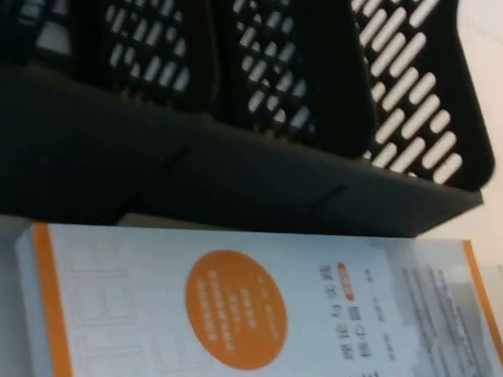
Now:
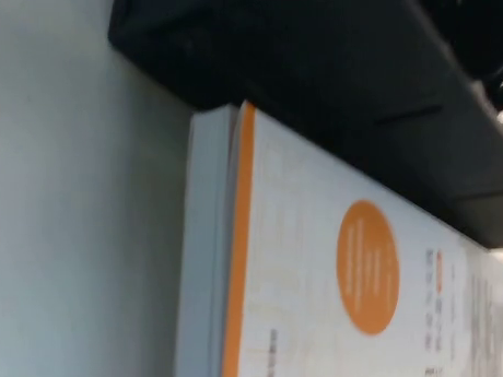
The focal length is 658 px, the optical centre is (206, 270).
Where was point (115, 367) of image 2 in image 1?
out of view
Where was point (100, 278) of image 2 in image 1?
out of view
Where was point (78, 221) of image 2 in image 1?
out of view
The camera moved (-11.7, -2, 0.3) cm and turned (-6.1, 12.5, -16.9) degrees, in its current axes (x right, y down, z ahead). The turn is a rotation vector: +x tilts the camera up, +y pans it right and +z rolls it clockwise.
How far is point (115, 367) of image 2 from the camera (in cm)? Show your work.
Same point in image 1: out of view, so can't triangulate
Estimated depth: about 23.9 cm
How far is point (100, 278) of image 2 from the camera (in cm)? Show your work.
Same point in image 1: out of view, so can't triangulate
Estimated depth: about 23.9 cm
